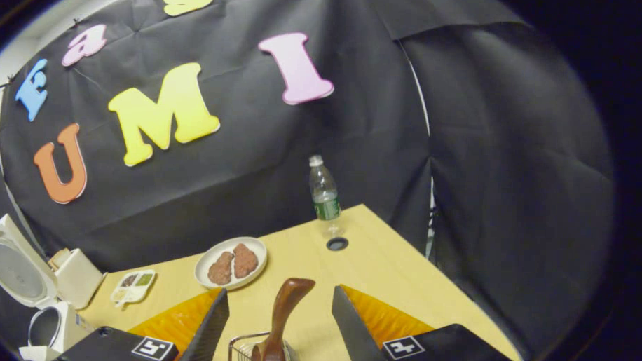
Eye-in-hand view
<question>Is the spot at (372,75) more remote from the camera than the spot at (123,204)?</question>
<answer>Yes.</answer>
<question>What's the 3D distance the spot at (372,75) to the spot at (123,204)?</question>
<answer>Roughly 100.0 centimetres.</answer>
<question>Determine whether the spot at (232,70) is positioned at a distance of less than 84 centimetres from the camera.</question>
<answer>Yes.</answer>
<question>How far is it from the spot at (232,70) over to the spot at (244,75)?</question>
<answer>Roughly 4.8 centimetres.</answer>
<question>Compute the depth of the spot at (275,224) in camera coordinates.</question>
<answer>Roughly 70.9 centimetres.</answer>
<question>In the actual world, the spot at (275,224) is how far from the spot at (381,176)?</question>
<answer>Roughly 41.7 centimetres.</answer>
<question>I need to know which of the spot at (170,77) and the spot at (381,176) is farther from the camera.</question>
<answer>The spot at (381,176).</answer>
<question>distance from camera to the spot at (244,75)?</question>
<answer>Roughly 61.3 centimetres.</answer>
